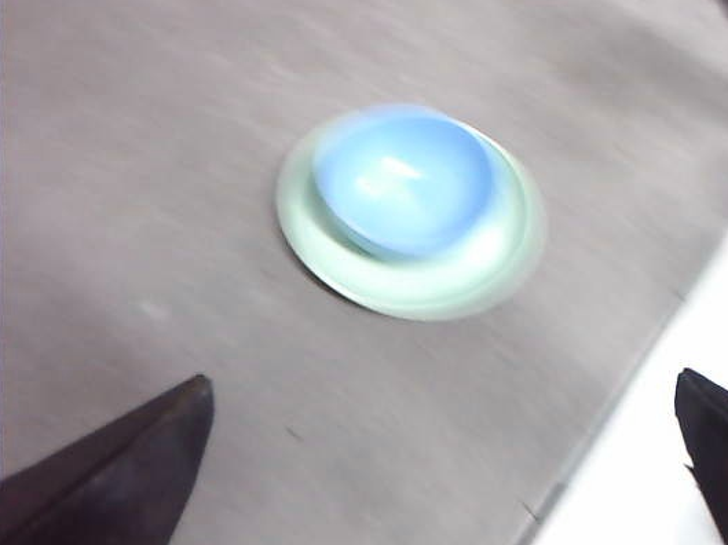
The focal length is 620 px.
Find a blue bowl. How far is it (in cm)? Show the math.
Pixel: (403, 176)
Edges: (315, 181), (494, 181)
Span in pixels = 494 − 315 = 179 px
True span ≈ 13.9 cm
Distance = focal length × true span / span in pixels = 620 × 13.9 / 179 = 48.1 cm
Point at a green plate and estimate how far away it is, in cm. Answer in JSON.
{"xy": [453, 285], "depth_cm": 48.1}
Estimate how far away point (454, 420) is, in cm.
42.7
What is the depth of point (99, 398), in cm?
39.5
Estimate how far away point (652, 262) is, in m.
0.533
